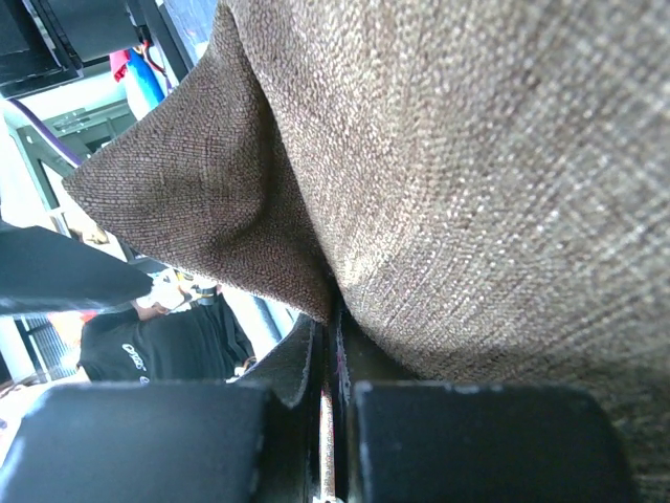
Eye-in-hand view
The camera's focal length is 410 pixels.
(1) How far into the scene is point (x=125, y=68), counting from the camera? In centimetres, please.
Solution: Somewhere near 36.4 centimetres.
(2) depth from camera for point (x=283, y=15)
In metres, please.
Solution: I'd estimate 0.079 metres.
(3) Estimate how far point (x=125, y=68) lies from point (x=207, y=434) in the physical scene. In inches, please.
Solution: Around 16.4 inches, point to point.
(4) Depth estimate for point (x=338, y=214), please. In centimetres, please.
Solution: 9.5 centimetres from the camera.
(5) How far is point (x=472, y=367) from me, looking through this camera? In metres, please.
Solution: 0.076 metres, roughly.
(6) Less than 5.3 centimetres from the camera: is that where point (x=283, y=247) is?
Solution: no
